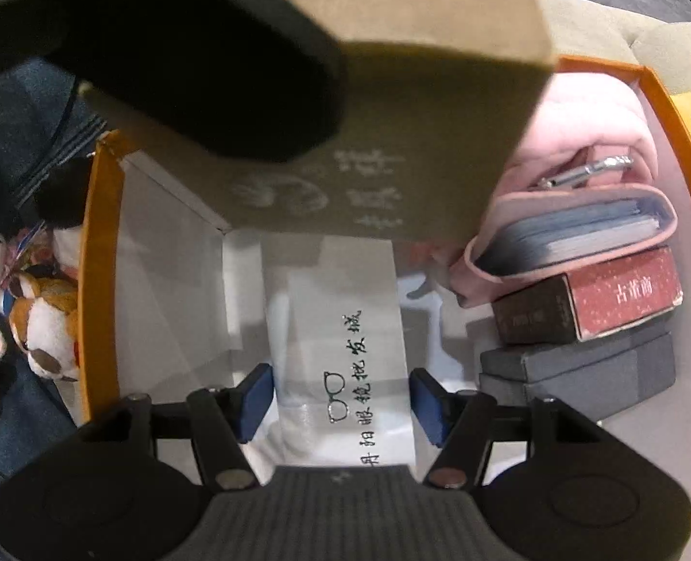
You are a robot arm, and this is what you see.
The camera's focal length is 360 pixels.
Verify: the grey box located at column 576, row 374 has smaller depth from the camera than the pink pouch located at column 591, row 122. No.
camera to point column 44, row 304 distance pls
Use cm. 14.1 centimetres or so.
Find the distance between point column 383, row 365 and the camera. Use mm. 116 millimetres from the camera.
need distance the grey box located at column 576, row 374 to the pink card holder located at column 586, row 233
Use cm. Around 5.4 centimetres, point to point.
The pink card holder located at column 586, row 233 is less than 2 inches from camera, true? No.
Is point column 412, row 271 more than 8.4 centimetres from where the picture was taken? Yes.
